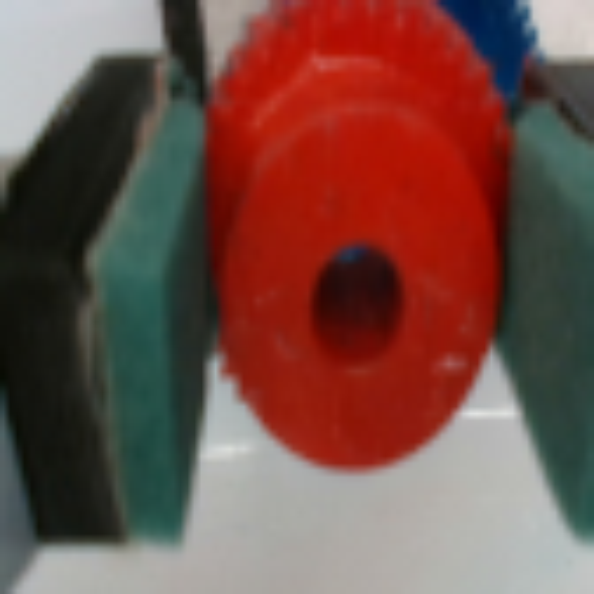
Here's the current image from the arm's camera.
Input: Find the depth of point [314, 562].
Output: The depth is 37.2 cm.
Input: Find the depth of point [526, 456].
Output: The depth is 35.0 cm.
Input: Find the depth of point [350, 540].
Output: The depth is 36.5 cm.
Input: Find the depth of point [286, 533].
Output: The depth is 36.5 cm.
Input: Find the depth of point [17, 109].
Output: The depth is 34.8 cm.
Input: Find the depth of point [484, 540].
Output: The depth is 36.7 cm.
